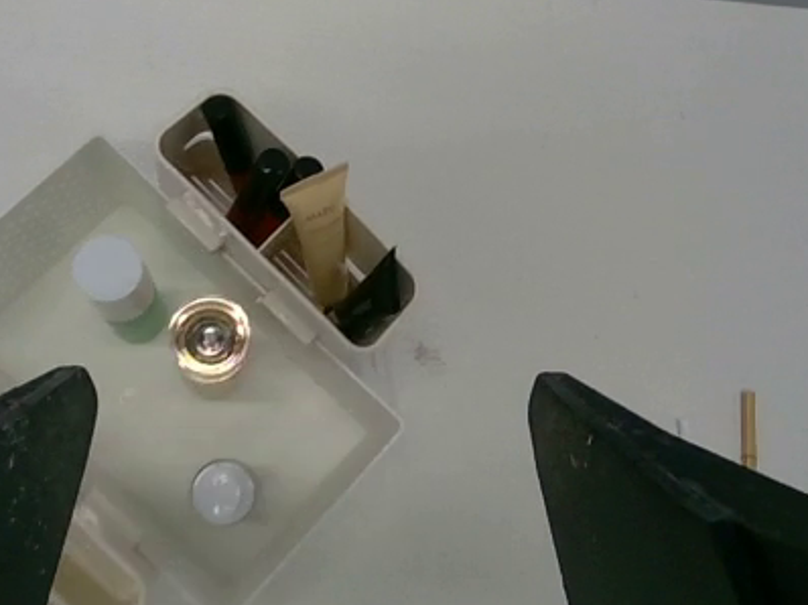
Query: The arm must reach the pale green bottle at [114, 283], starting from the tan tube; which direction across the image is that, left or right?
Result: left
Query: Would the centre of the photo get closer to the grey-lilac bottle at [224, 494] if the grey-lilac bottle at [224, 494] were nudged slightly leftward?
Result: no
